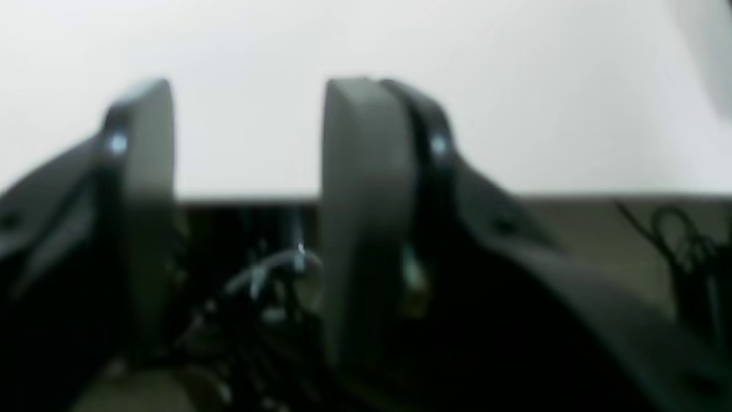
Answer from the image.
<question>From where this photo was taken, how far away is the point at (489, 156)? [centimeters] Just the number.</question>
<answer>21.7</answer>
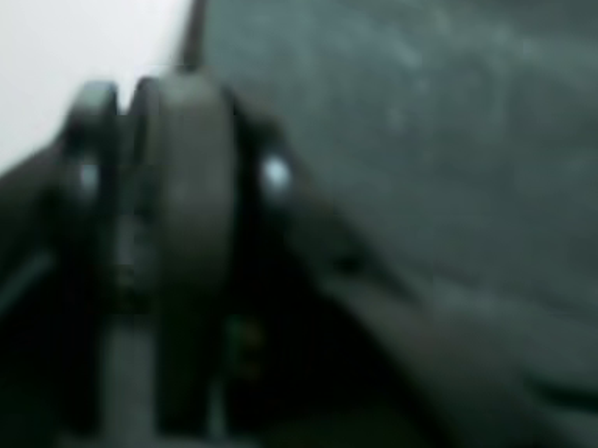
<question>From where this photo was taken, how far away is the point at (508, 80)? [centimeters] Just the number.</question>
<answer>19.9</answer>
